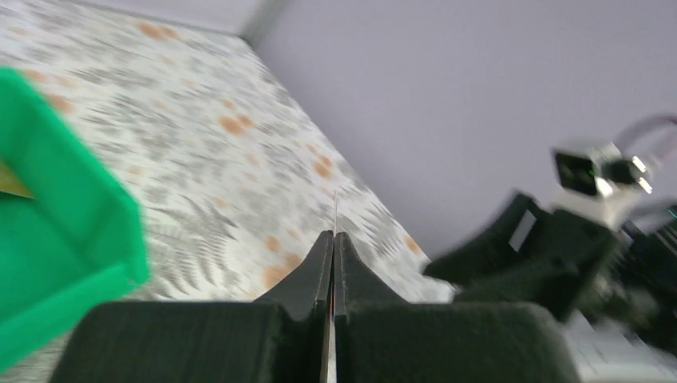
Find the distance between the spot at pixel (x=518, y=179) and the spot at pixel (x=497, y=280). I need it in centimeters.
around 49.2 centimeters
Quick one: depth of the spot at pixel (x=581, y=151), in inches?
around 10.6 inches
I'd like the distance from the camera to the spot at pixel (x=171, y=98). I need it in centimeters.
around 47.4 centimeters
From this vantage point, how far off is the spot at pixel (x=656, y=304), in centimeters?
around 29.1 centimeters
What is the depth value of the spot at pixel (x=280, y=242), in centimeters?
around 44.4 centimeters
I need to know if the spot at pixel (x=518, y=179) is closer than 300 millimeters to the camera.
no
